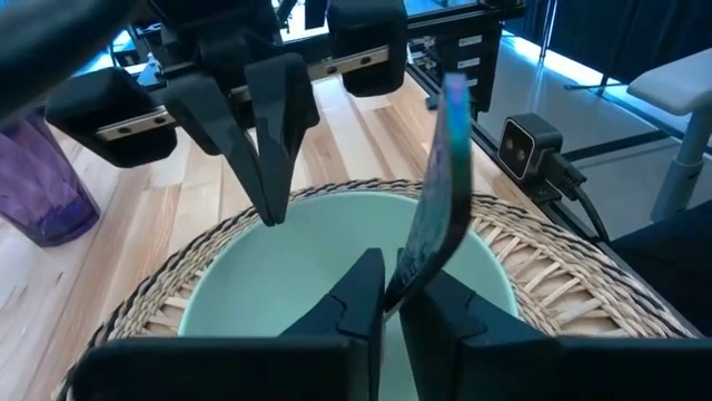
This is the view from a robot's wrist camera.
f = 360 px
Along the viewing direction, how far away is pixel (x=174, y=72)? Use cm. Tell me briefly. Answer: In camera coordinates, pixel (x=174, y=72) has a depth of 19.1 cm.
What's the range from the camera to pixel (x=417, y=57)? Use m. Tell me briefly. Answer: Pixel (x=417, y=57) has a depth from the camera of 0.705 m.
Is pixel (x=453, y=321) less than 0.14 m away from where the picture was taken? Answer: Yep
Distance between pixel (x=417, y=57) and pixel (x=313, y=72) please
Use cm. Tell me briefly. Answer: Taking depth into account, pixel (x=417, y=57) and pixel (x=313, y=72) are 55.4 cm apart.
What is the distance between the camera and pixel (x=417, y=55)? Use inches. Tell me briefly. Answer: The distance from the camera to pixel (x=417, y=55) is 27.6 in.
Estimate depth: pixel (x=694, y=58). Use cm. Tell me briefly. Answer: Pixel (x=694, y=58) has a depth from the camera of 59.4 cm.
